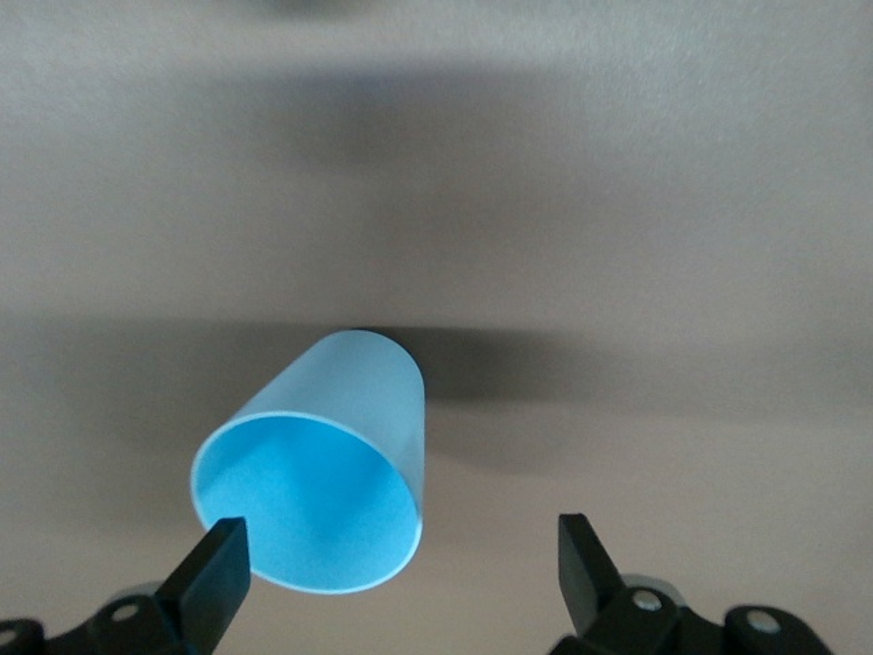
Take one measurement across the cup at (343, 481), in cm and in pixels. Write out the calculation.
Physical size ~ 7.2 cm
Endpoints: (262, 390), (411, 557)
Size in pixels = sqrt((411 - 262)**2 + (557 - 390)**2) = 224 px
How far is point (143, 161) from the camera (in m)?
0.21
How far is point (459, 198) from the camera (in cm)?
20.4
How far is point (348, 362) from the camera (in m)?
0.20
